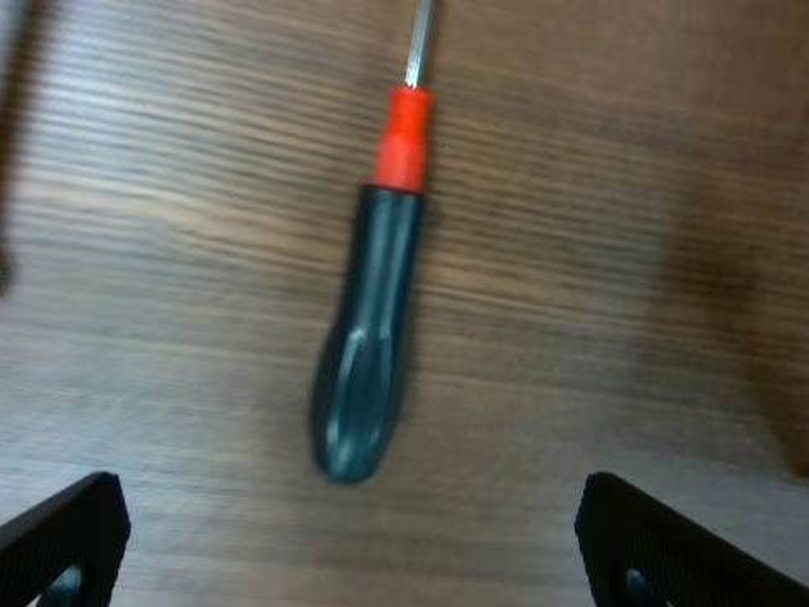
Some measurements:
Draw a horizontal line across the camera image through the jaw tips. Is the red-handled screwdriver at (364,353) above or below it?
above
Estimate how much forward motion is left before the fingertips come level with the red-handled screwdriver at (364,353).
~4.6 centimeters
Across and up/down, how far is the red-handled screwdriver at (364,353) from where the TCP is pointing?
0.3 centimeters to the right, then 0.2 centimeters up
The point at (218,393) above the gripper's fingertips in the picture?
yes
